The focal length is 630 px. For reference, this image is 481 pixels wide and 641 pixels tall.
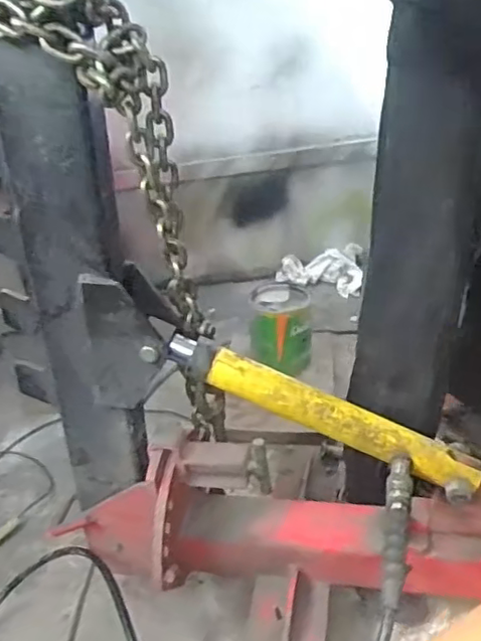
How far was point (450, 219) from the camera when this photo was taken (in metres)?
0.93

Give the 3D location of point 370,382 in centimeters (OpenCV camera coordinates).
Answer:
(21.5, 10.3, 103.5)

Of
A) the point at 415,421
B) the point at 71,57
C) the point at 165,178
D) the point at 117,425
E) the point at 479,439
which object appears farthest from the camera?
the point at 479,439

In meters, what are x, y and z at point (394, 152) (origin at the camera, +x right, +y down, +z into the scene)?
(0.232, -0.251, 0.960)

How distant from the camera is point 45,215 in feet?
2.41

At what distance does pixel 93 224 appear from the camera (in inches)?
29.95

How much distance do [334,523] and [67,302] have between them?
21.46 inches

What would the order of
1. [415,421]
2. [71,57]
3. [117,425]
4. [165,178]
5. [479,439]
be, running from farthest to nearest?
[479,439]
[415,421]
[117,425]
[165,178]
[71,57]

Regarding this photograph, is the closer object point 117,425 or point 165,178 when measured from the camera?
point 165,178

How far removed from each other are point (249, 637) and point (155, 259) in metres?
0.60

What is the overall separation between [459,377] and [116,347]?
0.85m

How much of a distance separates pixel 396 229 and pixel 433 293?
0.367 ft

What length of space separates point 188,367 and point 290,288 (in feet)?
2.88

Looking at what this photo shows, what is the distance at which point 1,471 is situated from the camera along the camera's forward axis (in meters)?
1.38

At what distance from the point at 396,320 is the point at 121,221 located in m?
0.46

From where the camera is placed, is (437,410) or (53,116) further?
(437,410)

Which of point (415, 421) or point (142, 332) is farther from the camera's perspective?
point (415, 421)

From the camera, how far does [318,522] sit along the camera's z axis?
1008mm

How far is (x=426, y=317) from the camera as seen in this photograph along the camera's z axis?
0.98 metres

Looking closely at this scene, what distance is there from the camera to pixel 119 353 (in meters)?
0.82

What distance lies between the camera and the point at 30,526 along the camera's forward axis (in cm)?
123.2

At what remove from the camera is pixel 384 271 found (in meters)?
0.99

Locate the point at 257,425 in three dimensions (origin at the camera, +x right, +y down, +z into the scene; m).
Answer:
(0.038, 0.237, 1.418)
